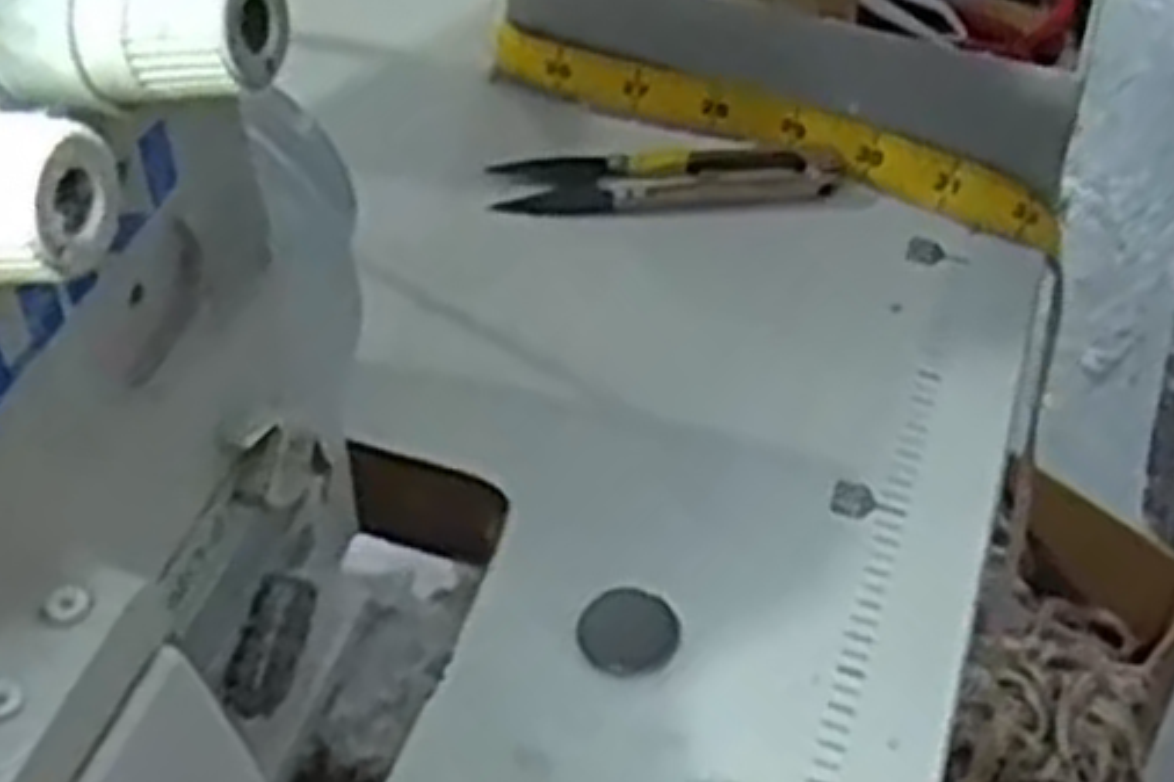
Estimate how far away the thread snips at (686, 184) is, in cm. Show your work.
Edge pixels: (491, 204), (841, 177)
Actual size ~ 10.5 cm
Size in the image = sqrt((841 - 491)**2 + (204 - 177)**2) = 351 px
Focal length ~ 1710 px
Distance = focal length * actual size / size in the image = 1710 * 10.5 / 351 = 51.2 cm
